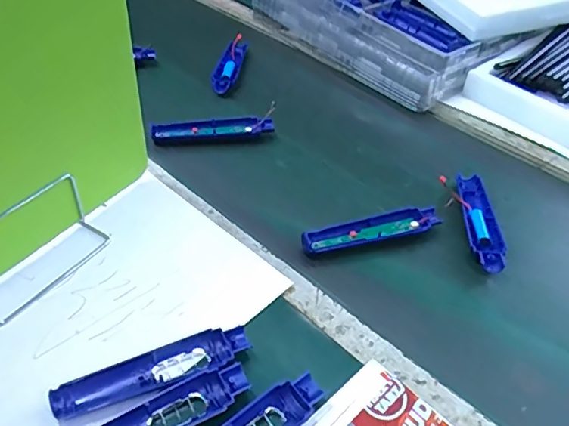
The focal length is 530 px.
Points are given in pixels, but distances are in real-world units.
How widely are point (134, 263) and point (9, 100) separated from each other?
21.7 cm

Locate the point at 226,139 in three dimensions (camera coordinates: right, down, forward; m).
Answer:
(-0.083, -0.106, 0.763)

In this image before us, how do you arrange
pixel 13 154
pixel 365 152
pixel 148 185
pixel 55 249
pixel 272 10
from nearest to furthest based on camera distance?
pixel 13 154 < pixel 55 249 < pixel 148 185 < pixel 365 152 < pixel 272 10

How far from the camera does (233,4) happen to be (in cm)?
114.0

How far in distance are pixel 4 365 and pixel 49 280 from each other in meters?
0.10

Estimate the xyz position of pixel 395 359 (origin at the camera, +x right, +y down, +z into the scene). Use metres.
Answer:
(0.107, 0.141, 0.512)

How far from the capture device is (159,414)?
45.2cm

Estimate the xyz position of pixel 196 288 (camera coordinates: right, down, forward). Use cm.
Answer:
(-9.3, 7.9, 56.1)

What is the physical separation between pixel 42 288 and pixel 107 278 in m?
0.06

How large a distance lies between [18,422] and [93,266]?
17.6 cm

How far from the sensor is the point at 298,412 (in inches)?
18.04

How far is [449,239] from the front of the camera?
0.64 meters

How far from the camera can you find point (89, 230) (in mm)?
606

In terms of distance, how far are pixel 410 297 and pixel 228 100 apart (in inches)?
17.97

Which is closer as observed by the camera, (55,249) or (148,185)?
(55,249)

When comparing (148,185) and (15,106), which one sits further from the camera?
(148,185)

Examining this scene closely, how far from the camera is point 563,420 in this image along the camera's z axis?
1.651 feet

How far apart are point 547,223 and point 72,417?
1.914 feet

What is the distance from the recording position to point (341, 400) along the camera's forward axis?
1.541ft

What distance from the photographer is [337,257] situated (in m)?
0.61

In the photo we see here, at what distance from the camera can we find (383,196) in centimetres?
71.7

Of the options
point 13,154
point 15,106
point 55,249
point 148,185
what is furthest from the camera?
point 148,185

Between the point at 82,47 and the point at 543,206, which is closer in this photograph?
the point at 82,47
